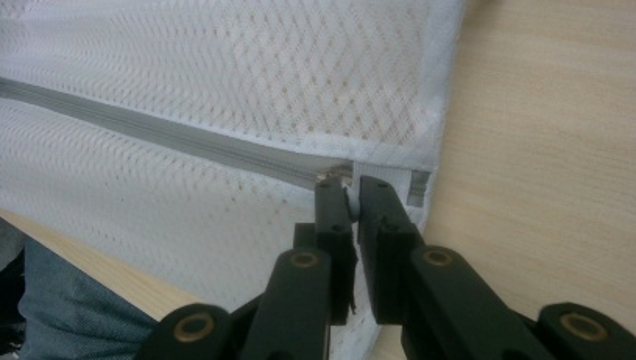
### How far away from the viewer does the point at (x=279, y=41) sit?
About 172 mm.

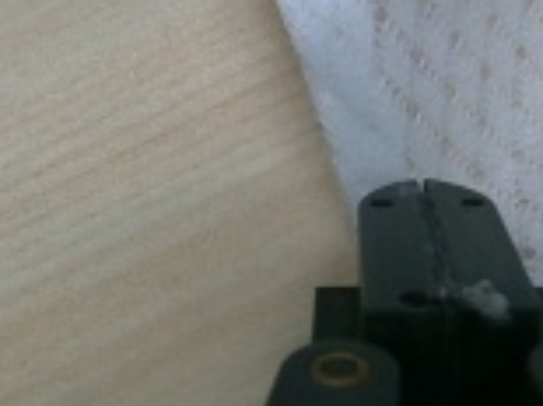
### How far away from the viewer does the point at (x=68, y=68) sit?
About 114 mm.

